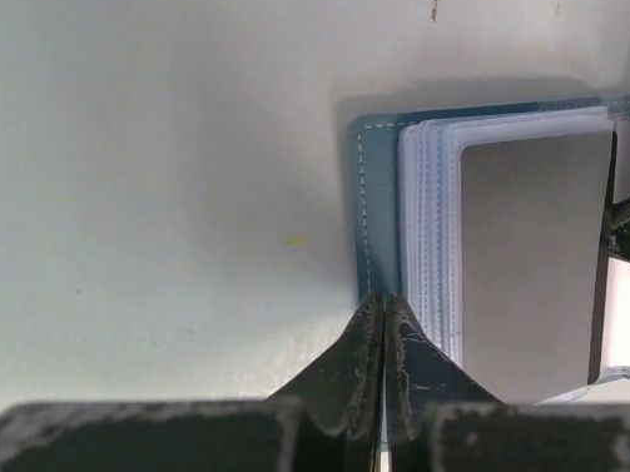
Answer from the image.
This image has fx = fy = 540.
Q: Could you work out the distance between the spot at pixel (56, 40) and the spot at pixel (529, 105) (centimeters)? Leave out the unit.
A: 12.3
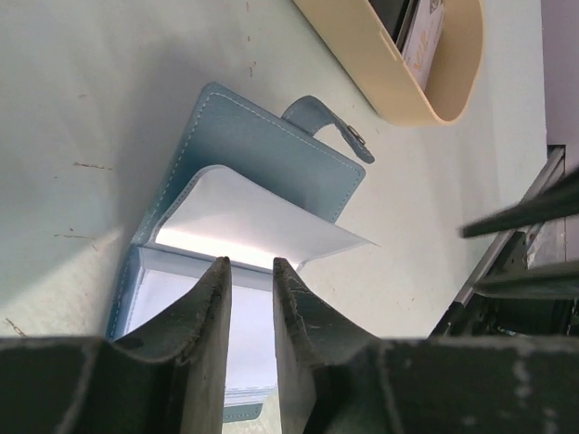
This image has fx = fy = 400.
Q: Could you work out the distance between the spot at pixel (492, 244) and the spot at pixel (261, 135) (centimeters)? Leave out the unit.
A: 40.2
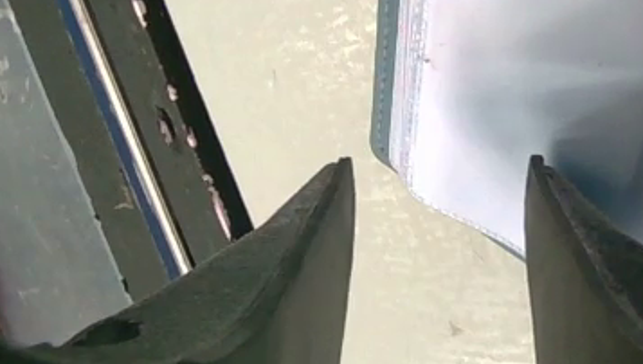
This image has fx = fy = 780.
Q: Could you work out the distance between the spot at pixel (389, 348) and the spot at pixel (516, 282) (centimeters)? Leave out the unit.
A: 6.7
